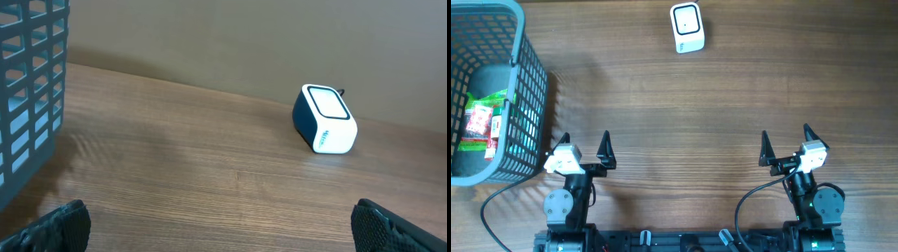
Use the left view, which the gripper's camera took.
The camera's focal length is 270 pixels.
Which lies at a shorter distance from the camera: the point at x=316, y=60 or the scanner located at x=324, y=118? the scanner located at x=324, y=118
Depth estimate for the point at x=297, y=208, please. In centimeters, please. around 35.4 cm
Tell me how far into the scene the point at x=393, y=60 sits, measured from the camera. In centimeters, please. around 60.6 cm
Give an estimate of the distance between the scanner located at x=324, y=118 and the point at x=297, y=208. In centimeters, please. around 18.8 cm
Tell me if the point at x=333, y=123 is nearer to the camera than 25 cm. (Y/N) N
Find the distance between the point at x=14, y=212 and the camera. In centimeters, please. around 26.0 cm
